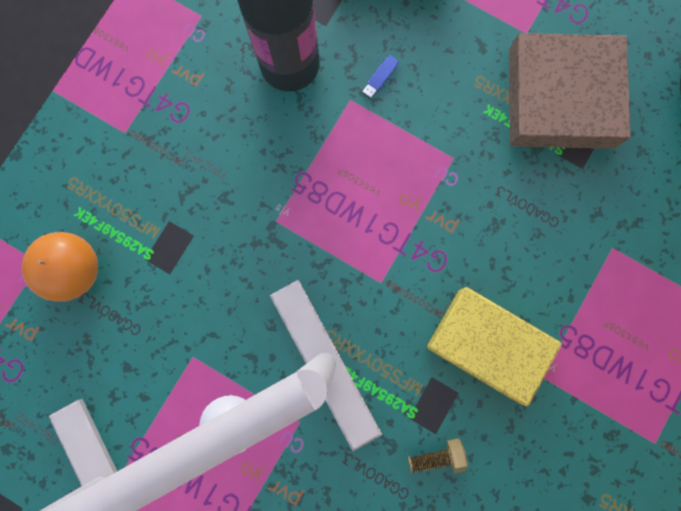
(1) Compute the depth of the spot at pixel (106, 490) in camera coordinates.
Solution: 285 mm.
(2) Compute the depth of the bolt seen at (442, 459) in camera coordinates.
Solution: 529 mm.
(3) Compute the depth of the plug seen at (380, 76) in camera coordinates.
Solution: 586 mm.
